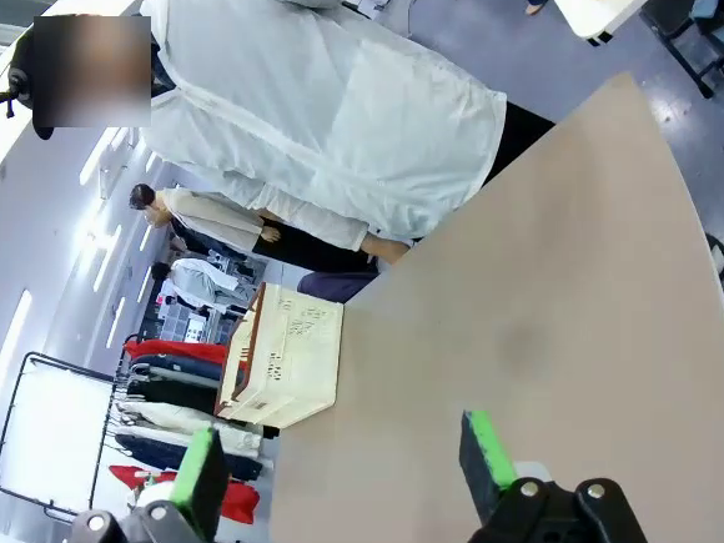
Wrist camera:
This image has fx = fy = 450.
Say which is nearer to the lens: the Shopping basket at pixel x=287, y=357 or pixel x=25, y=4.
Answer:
The Shopping basket at pixel x=287, y=357
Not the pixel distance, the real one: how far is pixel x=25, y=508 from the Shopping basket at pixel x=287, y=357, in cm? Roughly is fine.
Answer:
~420cm
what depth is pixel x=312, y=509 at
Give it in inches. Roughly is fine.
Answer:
~35in
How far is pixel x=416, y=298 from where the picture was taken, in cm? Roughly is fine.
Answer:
~77cm
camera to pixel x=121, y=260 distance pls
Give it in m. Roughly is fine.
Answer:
~4.45m
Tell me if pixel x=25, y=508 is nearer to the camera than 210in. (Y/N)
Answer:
Y
